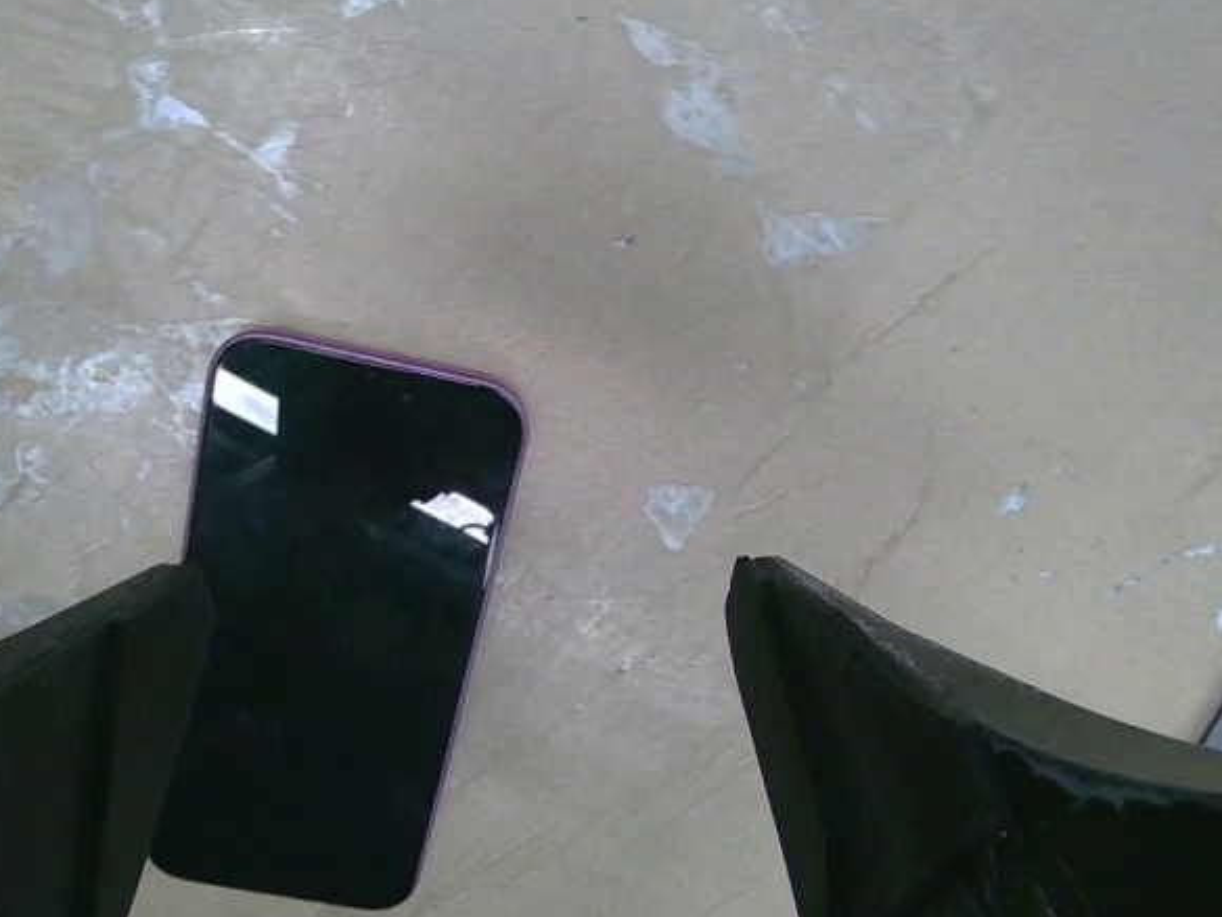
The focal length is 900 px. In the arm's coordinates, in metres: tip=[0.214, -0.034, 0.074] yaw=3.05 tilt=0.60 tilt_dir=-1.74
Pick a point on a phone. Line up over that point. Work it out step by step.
Phone: pixel (358, 455)
Spot straight below the gripper: (468, 481)
Error right in the picture ~ -0.024 m
Error up in the picture ~ 0.007 m
Picture right, in the arm's axes = (cos(yaw), sin(yaw)) = (cos(3.05), sin(3.05)) = (-0.996, 0.091)
Picture up, in the arm's axes = (-sin(yaw), cos(yaw)) = (-0.091, -0.996)
Move = error right * picture right + error up * picture up = -0.024 * (-0.996, 0.091) + 0.007 * (-0.091, -0.996) = (0.023, -0.009) m
Target = tip + move = (0.214, -0.034) + (0.023, -0.009) = (0.237, -0.043) m
Distance to move = sqrt(0.023**2 + (-0.009)**2) = 0.025 m
Lined up already (within 0.02 m)? 0.025 >= 0.02, so no
